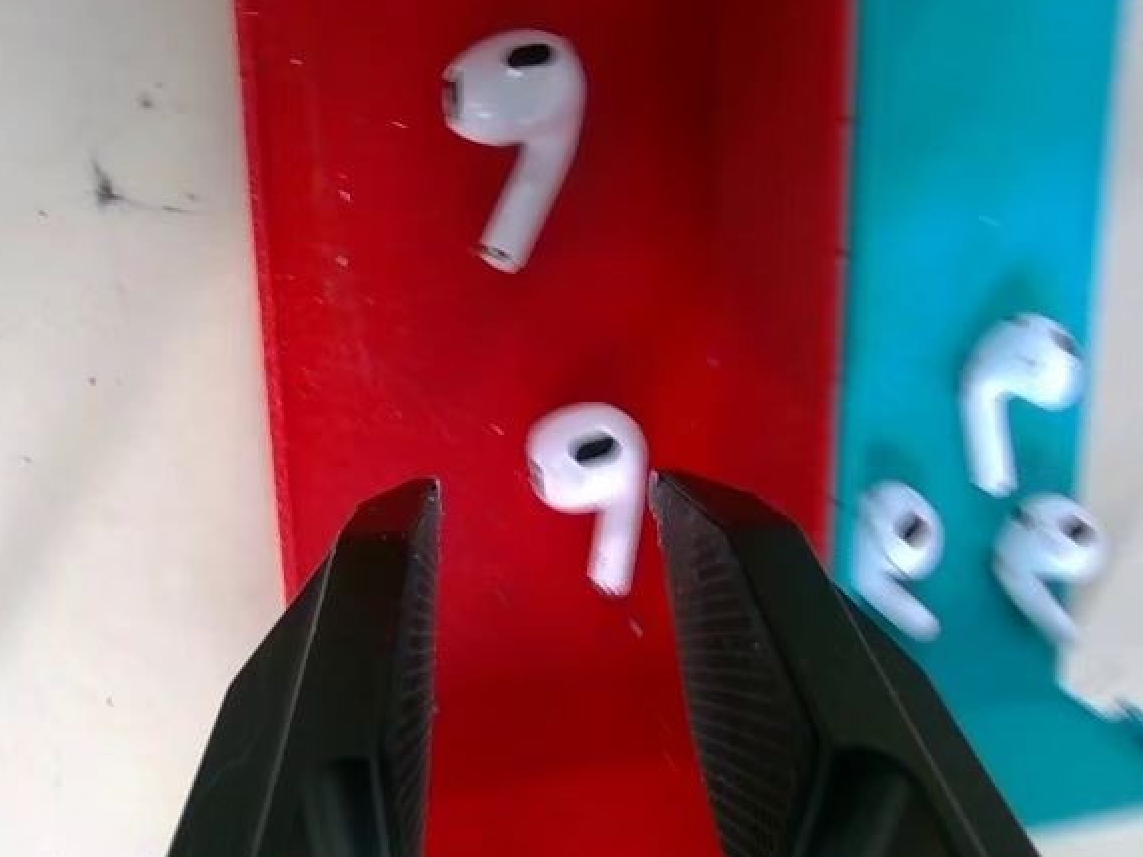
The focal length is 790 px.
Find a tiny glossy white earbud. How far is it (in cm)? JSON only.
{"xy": [1027, 359], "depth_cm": 14.8}
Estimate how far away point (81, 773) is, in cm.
14.6
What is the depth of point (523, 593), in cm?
14.6
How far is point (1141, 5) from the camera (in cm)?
16.3
